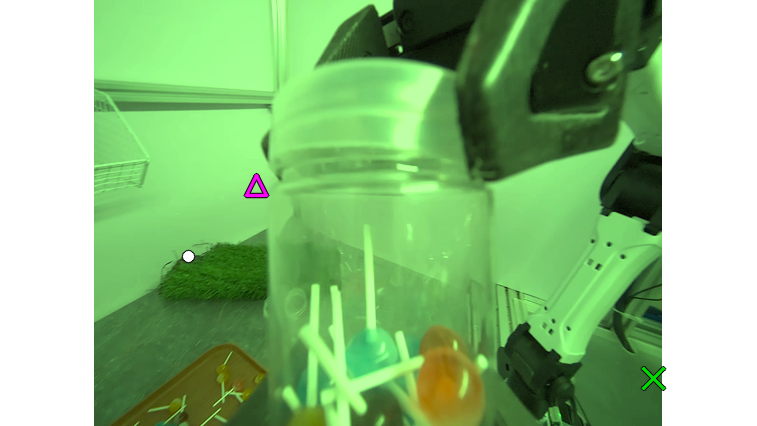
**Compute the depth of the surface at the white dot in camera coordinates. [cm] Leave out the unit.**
59.9

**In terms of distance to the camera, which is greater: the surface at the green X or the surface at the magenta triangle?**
surface at the magenta triangle

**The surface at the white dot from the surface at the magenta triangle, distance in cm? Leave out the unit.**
26.1

